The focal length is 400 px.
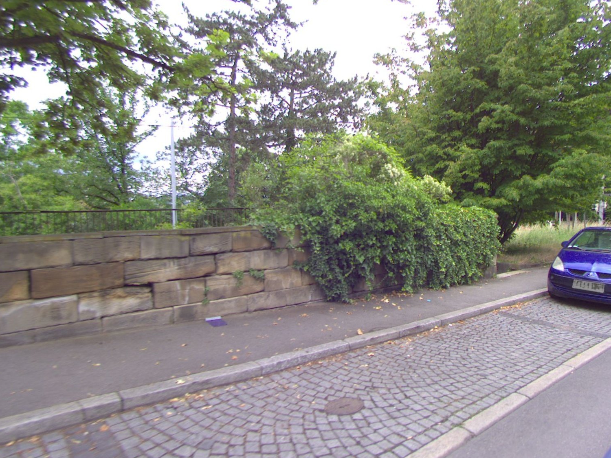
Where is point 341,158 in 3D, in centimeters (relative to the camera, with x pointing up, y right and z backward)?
(116, 62, -693)

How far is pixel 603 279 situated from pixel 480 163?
5261 millimetres

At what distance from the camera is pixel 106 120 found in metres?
9.38

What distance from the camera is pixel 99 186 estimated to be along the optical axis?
2555cm

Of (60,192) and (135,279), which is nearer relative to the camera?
(135,279)

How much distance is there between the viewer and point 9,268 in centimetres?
392

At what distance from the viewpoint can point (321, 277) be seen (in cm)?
603

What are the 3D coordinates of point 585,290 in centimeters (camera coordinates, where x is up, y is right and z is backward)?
(-104, 497, -706)

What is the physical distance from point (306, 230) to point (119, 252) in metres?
2.56

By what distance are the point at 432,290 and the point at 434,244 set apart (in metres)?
0.82

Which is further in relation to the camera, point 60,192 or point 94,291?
point 60,192

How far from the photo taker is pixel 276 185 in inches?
286

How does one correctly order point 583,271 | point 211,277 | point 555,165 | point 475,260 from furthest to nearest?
point 555,165 → point 475,260 → point 583,271 → point 211,277

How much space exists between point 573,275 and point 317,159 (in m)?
5.08

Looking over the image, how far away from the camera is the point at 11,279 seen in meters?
3.90

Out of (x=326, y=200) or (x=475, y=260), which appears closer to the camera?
(x=326, y=200)

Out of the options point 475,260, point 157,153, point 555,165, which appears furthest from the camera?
point 157,153

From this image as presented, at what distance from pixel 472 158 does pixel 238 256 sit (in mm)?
8510

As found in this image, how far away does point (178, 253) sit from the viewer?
16.1 ft

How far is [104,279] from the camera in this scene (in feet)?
14.4

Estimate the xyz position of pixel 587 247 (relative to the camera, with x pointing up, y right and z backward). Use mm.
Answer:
(-345, 5421, -7632)

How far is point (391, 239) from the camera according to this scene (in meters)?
6.47

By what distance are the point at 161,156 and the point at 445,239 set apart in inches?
923
